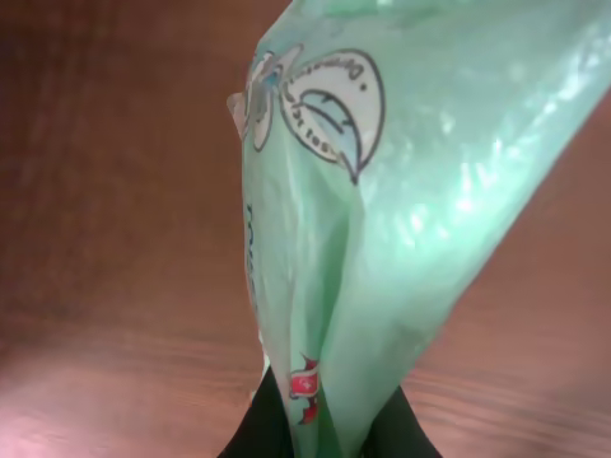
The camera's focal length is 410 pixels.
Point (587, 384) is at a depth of 0.320 metres.
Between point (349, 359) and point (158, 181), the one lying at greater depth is point (158, 181).
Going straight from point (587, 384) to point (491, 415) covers 0.083 metres.
